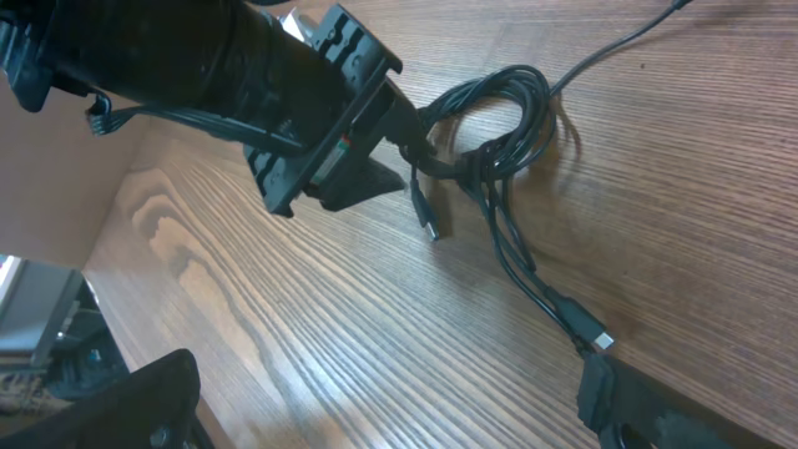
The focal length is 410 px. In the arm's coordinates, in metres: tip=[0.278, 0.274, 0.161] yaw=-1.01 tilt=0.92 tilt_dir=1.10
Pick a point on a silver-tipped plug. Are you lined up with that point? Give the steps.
Silver-tipped plug: pixel (599, 339)
Going straight down, the gripper lands at: (564, 366)
Error right in the image ≈ 0.021 m
Error up in the image ≈ 0.014 m
Image right, in the arm's axes = (cos(yaw), sin(yaw)) = (cos(-1.01), sin(-1.01)) = (0.532, -0.847)
Image up, in the arm's axes = (-sin(yaw), cos(yaw)) = (0.847, 0.532)
Move = error right · image right + error up · image up = 0.021 · (0.532, -0.847) + 0.014 · (0.847, 0.532) = (0.023, -0.010) m
Target = tip + move = (0.278, 0.274) + (0.023, -0.010) = (0.301, 0.264) m
Distance to move = √(0.023² + (-0.010)²) = 0.025 m
Lined up (within 0.02 m)? 0.025 ≥ 0.02, so no
